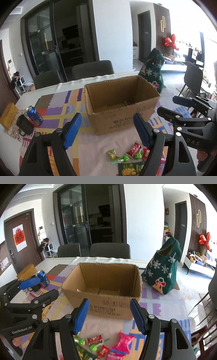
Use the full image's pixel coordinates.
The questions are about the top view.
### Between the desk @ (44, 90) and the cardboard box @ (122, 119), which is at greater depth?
Ranking the desk @ (44, 90) and the cardboard box @ (122, 119) by depth, the farther comes out as the desk.

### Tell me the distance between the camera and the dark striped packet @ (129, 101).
The camera is separated from the dark striped packet @ (129, 101) by 40.7 cm.

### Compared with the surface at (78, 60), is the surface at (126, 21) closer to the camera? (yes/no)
Yes

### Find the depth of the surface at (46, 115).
The z-distance from the camera to the surface at (46, 115) is 38.9 cm.

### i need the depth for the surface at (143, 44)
Seen from the camera, the surface at (143, 44) lies at a depth of 283.9 cm.

